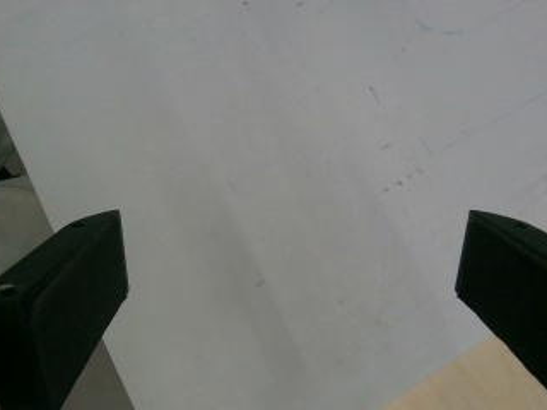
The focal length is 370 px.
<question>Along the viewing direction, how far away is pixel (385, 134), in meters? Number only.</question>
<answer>0.269</answer>
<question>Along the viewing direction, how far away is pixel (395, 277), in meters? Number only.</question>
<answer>0.249</answer>
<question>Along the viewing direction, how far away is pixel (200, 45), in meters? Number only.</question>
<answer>0.265</answer>
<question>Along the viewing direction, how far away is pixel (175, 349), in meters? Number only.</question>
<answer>0.225</answer>
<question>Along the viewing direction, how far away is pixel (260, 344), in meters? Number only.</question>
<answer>0.231</answer>
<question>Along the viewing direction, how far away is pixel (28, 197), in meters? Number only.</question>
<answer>0.367</answer>
